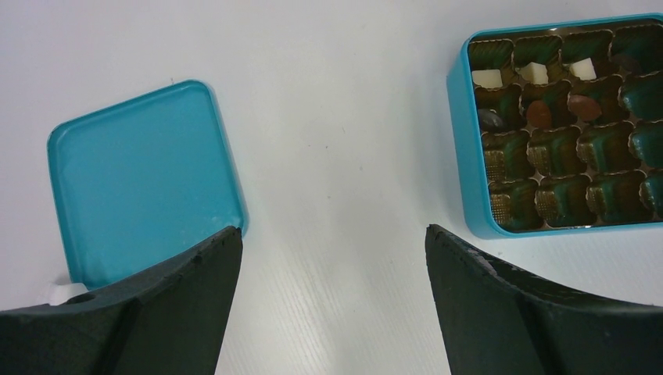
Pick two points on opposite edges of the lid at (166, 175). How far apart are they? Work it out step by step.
Actual size ~ 19.5 cm
Endpoints: (57, 213), (229, 154)
Size in the image = sqrt((229 - 57)**2 + (213 - 154)**2) = 182 px
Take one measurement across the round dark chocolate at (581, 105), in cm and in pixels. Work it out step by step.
Actual size ~ 3.1 cm
Endpoints: (569, 98), (599, 116)
Size in the image = sqrt((599 - 569)**2 + (116 - 98)**2) = 35 px
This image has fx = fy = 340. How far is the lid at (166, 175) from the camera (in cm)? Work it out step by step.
Depth = focal length * actual size / size in the image = 340 * 19.5 / 182 = 36.4 cm
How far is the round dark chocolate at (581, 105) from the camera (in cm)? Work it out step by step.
Depth = focal length * actual size / size in the image = 340 * 3.1 / 35 = 30.1 cm
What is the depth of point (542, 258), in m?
0.314
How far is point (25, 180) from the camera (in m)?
0.366
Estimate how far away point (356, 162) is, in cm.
34.3
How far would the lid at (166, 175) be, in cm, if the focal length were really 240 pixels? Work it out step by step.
Depth = focal length * actual size / size in the image = 240 * 19.5 / 182 = 25.7 cm
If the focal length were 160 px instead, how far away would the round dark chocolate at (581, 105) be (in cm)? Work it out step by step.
Depth = focal length * actual size / size in the image = 160 * 3.1 / 35 = 14.2 cm
